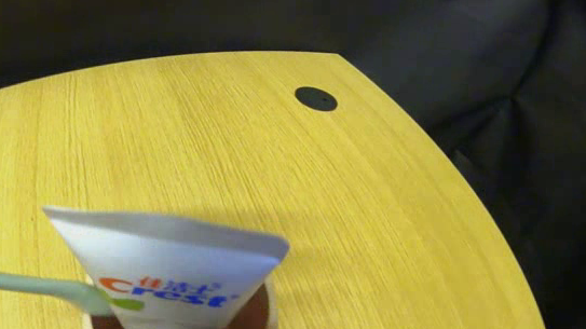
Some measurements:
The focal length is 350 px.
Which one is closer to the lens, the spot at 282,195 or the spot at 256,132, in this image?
the spot at 282,195

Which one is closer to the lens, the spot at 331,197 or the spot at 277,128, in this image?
the spot at 331,197

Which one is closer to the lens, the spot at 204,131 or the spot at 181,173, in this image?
the spot at 181,173

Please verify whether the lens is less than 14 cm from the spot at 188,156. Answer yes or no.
no

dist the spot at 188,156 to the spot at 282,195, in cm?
roughly 8.7 cm

